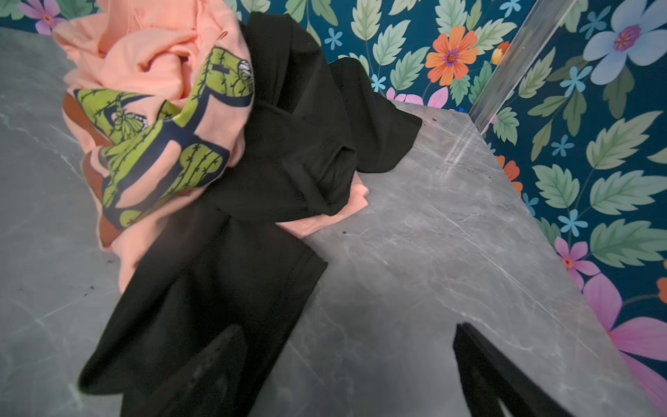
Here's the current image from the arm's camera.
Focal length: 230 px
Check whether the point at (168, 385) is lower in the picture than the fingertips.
yes
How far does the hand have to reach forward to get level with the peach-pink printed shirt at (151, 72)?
5.9 in
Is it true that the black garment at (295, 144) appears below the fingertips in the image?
no
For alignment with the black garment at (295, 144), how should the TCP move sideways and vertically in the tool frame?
left 1.9 in / up 1.3 in
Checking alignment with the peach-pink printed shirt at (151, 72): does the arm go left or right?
left
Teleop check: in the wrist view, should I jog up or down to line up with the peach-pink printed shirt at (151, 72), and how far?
up 3.5 in
